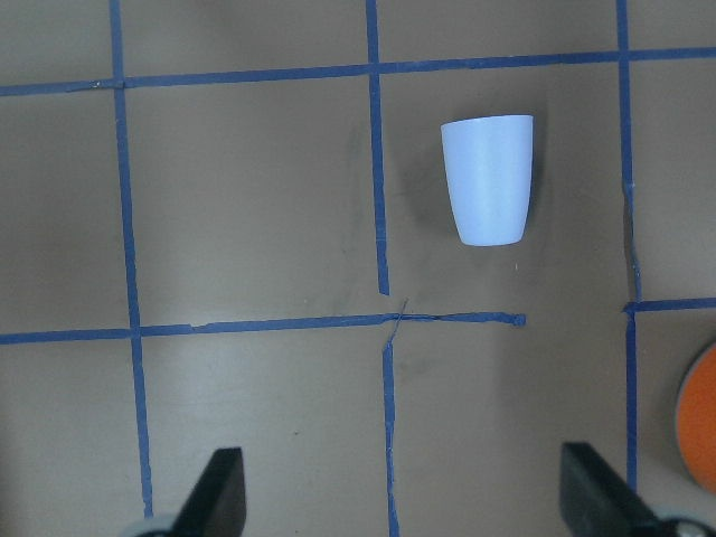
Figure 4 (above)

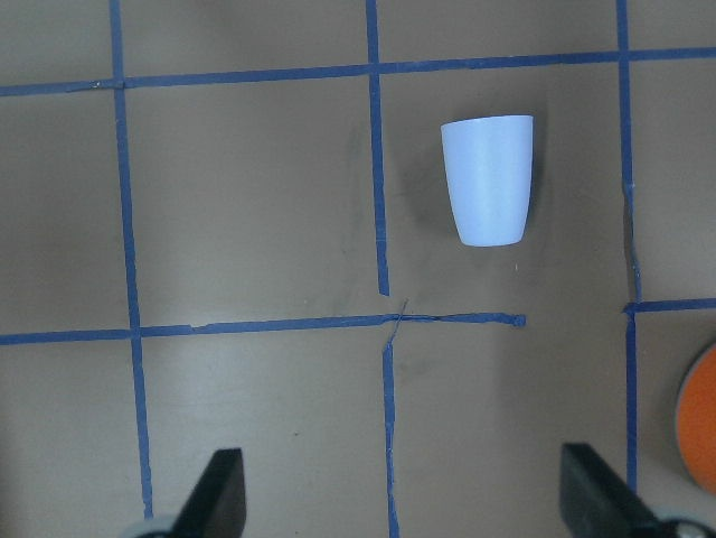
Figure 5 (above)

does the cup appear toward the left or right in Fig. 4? Right
